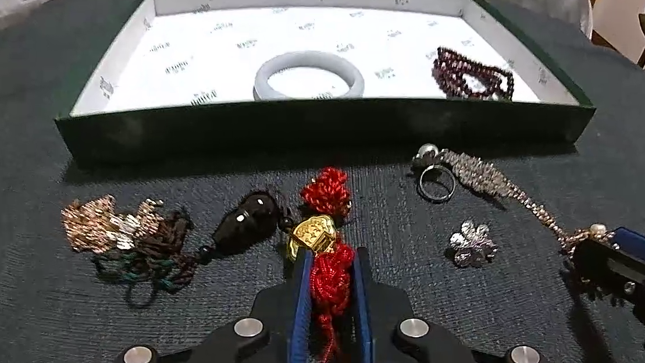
Which is it in the photo: is the green tray @ (321, 139) to the left or to the right of the small silver brooch? Format: JSON
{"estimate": "left"}
When the small silver brooch is moved to the black pendant, does it go right or left in the photo? Format: JSON
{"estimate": "left"}
Is the width of the black pendant smaller than 3 centimetres? Format: JSON
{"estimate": true}
On screen, is the black pendant positioned down or up compared with the green tray @ (321, 139)? Format: JSON
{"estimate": "down"}
is the green tray @ (321, 139) down or up from the small silver brooch in the frame
Format: JSON
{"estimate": "up"}
